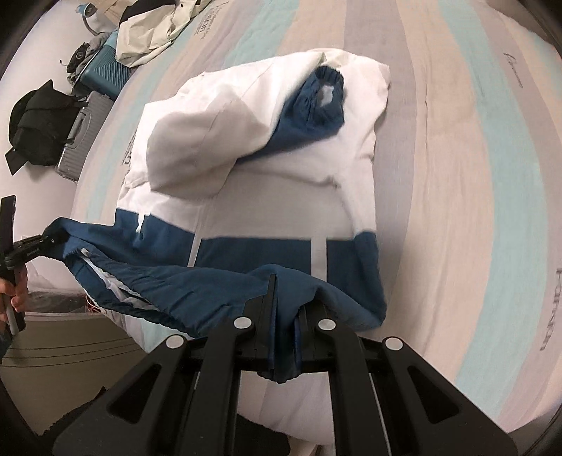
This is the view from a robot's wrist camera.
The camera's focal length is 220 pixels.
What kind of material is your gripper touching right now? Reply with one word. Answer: Fabric
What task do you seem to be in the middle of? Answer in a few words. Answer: Folding a garment
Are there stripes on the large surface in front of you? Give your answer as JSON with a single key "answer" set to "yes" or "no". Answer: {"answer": "yes"}
How far does the camera sit from the blue cuff located at (320, 102)? Report lengths in mm. Answer: 247 mm.
Let me know the depth of the spot located at (281, 196). Report lengths in mm. Answer: 280 mm.
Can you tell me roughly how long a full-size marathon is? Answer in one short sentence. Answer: A marathon is about 42.2 kilometres long.
